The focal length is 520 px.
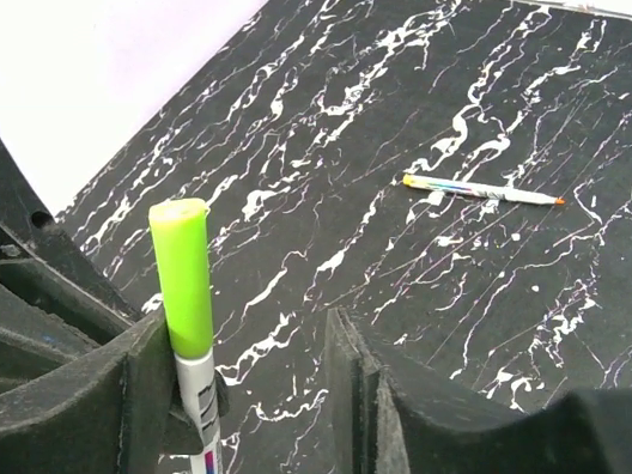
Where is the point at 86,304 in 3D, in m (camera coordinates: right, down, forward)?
(-0.068, 0.020, 0.149)

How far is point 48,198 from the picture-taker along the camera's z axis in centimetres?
67.7

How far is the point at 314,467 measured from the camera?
1.248 feet

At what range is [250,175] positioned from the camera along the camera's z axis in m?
0.576

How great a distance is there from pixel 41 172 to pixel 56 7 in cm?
20.5

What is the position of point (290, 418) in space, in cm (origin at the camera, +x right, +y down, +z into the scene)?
(-2.1, 14.5, 40.8)

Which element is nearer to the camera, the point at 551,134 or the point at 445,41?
the point at 551,134

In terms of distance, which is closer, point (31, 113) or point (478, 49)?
point (478, 49)

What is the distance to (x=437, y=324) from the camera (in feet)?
1.348

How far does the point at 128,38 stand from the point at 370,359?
0.688 meters

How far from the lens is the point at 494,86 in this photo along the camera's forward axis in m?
0.526

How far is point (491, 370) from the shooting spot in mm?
379

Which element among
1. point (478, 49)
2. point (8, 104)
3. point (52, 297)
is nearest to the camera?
point (52, 297)

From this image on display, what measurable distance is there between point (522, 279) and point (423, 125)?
7.71 inches

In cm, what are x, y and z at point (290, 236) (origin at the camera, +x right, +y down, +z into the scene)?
(-2.6, 0.0, 51.0)

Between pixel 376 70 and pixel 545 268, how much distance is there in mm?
305

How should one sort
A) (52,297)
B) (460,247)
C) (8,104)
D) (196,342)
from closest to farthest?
1. (196,342)
2. (52,297)
3. (460,247)
4. (8,104)

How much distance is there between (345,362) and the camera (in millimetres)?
125

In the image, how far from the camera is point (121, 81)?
0.690 metres

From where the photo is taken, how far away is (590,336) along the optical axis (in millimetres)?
370

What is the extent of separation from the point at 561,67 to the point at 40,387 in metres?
0.542

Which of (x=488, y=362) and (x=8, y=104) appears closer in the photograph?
(x=488, y=362)

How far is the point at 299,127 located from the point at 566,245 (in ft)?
1.002
